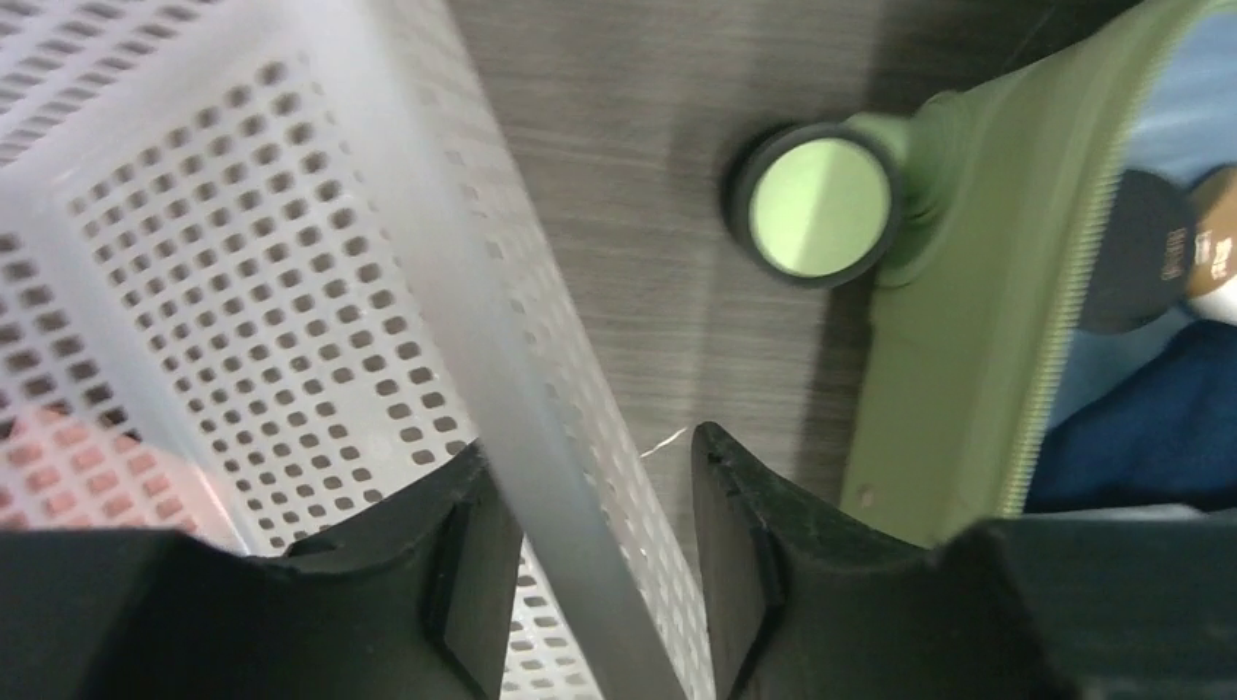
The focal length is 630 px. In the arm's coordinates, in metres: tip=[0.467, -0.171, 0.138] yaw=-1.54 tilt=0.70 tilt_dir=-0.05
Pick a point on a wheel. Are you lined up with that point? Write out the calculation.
Wheel: pixel (813, 183)
Going straight down, the gripper lands at: (594, 348)
Error right in the image ≈ 0.071 m
Error up in the image ≈ 0.063 m
Image right, in the arm's axes = (cos(yaw), sin(yaw)) = (cos(-1.54), sin(-1.54)) = (0.031, -1.000)
Image up, in the arm's axes = (-sin(yaw), cos(yaw)) = (1.000, 0.031)
Move = error right * image right + error up * image up = 0.071 * (0.031, -1.000) + 0.063 * (1.000, 0.031) = (0.065, -0.069) m
New position = tip + move = (0.467, -0.171) + (0.065, -0.069) = (0.532, -0.240) m
Length of the move = sqrt(0.065^2 + (-0.069)^2) = 0.095 m
Lined up (within 0.02 m)? 0.095 >= 0.02, so no
